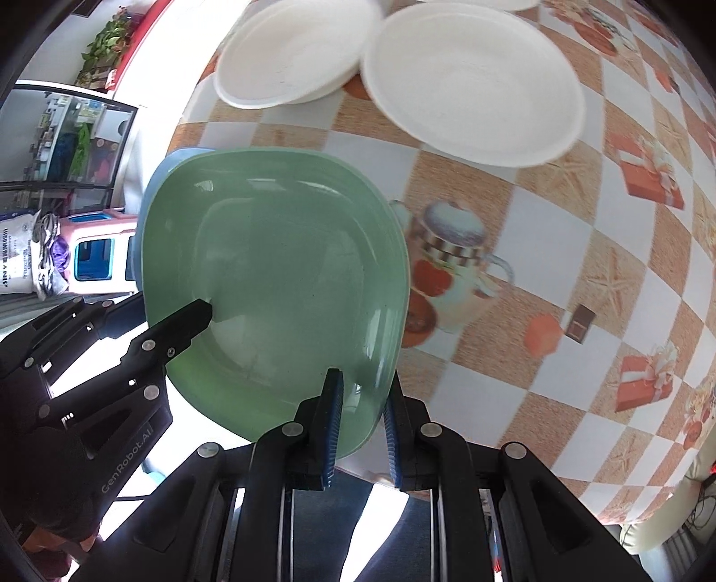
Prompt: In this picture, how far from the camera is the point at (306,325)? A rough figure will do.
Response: 14cm

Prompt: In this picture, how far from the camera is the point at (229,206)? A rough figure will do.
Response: 13cm

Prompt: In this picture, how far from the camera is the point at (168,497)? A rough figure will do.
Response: 4cm

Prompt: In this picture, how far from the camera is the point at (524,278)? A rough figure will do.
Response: 16cm

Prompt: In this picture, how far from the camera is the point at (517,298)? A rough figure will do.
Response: 16cm

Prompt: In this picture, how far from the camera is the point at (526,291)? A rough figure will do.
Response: 16cm

